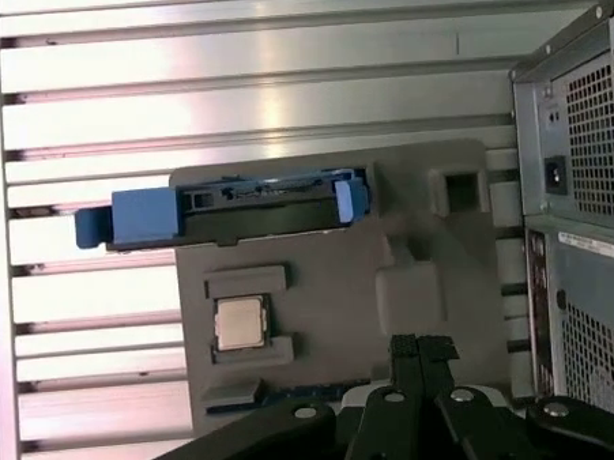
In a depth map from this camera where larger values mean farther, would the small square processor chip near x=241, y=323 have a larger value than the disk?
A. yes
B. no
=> A.
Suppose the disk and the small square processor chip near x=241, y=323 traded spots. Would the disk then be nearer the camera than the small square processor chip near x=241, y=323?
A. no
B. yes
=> A.
